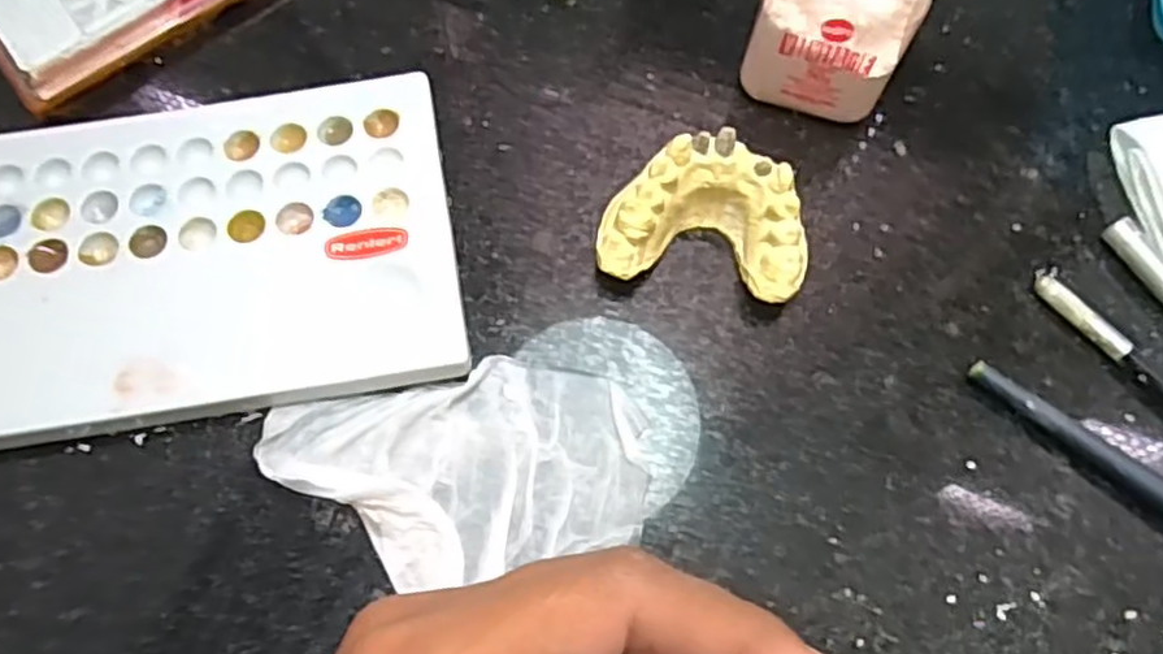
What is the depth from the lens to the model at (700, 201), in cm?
22.5
